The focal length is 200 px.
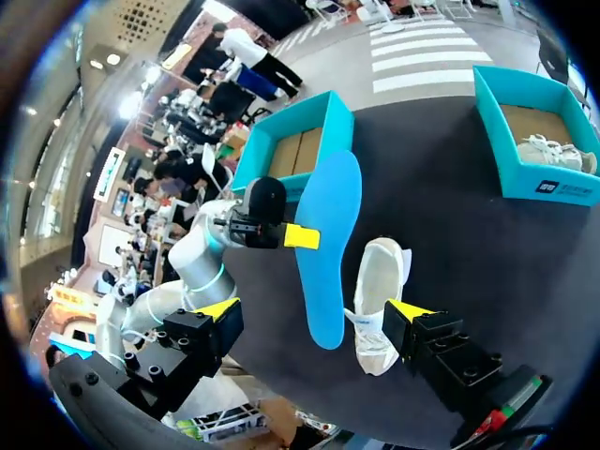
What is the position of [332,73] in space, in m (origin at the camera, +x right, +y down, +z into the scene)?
(0.253, -2.094, 2.012)

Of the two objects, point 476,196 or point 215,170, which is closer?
point 476,196

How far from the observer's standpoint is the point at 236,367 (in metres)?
0.95

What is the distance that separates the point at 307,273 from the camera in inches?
9.51

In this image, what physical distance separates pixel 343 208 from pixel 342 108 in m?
0.45

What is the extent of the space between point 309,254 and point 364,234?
26.1 centimetres

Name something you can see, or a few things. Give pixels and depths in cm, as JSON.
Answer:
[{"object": "insole", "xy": [323, 226], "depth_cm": 22.7}]

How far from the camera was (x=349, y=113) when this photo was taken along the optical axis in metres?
0.54

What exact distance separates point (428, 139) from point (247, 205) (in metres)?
0.46

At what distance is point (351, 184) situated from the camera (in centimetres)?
21.9

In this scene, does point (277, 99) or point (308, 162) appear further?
point (277, 99)

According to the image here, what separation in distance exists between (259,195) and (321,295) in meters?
0.17

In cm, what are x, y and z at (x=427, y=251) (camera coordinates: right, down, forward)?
(24.2, 4.4, 36.6)

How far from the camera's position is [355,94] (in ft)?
5.49

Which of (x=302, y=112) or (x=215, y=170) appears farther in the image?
(x=215, y=170)

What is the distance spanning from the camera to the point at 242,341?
62.4 centimetres

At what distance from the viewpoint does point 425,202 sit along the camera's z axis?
0.39m

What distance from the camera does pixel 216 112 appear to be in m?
2.07
